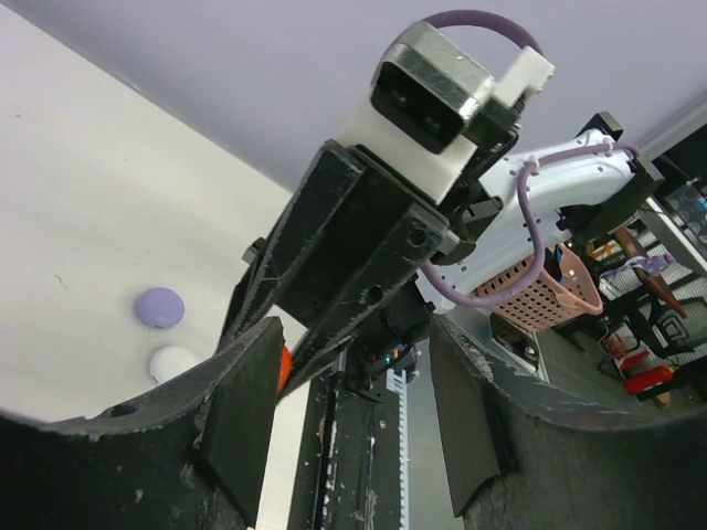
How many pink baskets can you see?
I can see one pink basket.

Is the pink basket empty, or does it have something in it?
The pink basket has something in it.

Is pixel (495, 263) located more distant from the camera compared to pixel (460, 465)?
Yep

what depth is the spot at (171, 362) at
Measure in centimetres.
Approx. 44.5 cm

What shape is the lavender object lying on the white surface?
Round

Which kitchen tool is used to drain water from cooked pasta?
A colander

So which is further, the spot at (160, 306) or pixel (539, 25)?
Pixel (539, 25)

